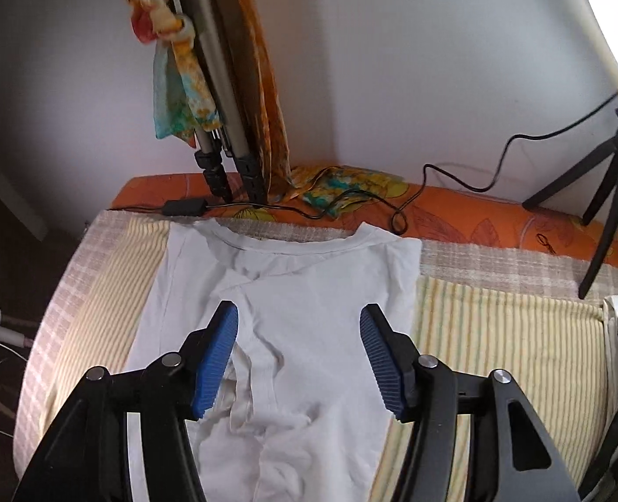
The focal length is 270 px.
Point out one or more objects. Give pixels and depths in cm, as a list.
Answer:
- white cotton T-shirt (317,296): 22.1 cm

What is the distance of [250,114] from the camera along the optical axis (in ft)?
0.74

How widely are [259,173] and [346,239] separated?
112 mm

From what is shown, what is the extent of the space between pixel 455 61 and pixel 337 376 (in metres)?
0.28

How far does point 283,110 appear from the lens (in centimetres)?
26.4

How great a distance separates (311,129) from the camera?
11.08 inches

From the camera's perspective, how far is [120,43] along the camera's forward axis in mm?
196

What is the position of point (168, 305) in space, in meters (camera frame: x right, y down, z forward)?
(-0.135, 0.054, 0.233)

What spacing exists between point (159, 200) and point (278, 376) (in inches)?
11.91

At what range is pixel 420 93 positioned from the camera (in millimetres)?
209

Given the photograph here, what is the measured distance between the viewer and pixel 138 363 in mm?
200

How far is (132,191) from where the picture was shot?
0.38 metres

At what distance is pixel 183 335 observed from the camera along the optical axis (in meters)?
0.21

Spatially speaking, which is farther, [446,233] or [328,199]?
[328,199]

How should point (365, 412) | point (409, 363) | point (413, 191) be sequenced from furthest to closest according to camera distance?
point (413, 191) > point (365, 412) > point (409, 363)

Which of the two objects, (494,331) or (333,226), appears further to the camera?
(333,226)

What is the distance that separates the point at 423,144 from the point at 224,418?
316mm

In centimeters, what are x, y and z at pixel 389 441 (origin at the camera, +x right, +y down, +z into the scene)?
(5.8, 13.4, 15.0)
